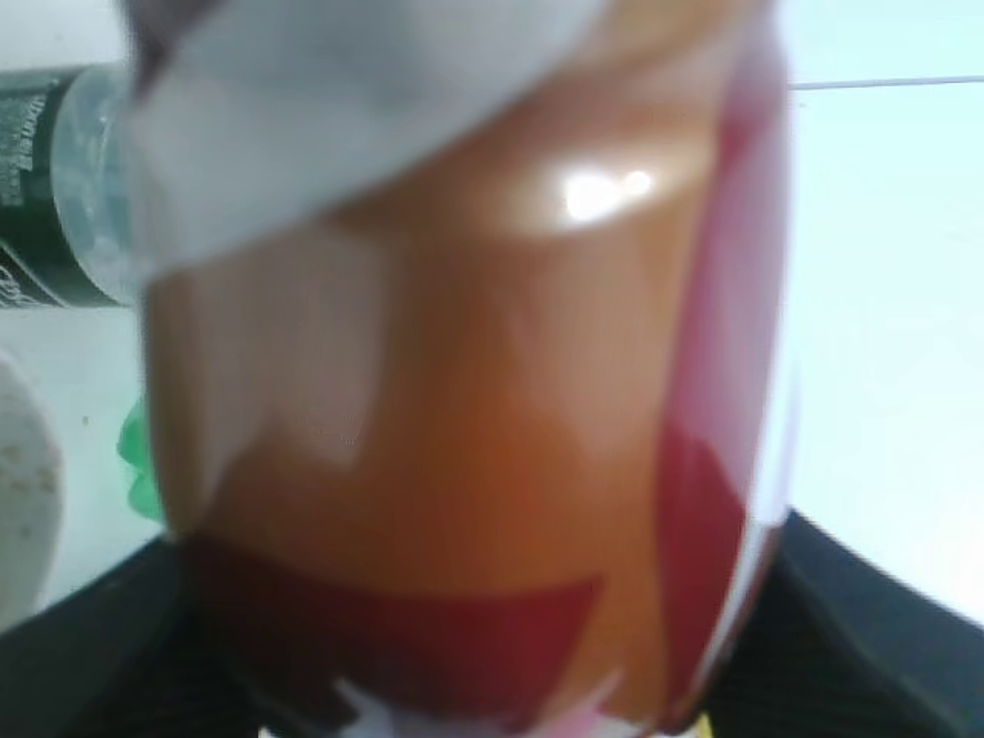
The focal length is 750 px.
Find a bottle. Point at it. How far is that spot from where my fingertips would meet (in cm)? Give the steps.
Where the fingertips would meet: at (487, 499), depth ≈ 12.1 cm
Bottle: at (63, 188), depth ≈ 15.8 cm
Ahead = object depth - fingertip depth = 15.8 - 12.1 = 3.7 cm
Right of the fingertips ≈ -8.8 cm
Down from the fingertips ≈ -5.7 cm
Straight-line distance = √(ahead² + right² + down²) = √(3.7² + (-8.8)² + (-5.7)²) = 11.1 cm
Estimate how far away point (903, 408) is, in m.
0.414
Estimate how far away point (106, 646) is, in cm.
6.9
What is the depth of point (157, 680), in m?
0.070
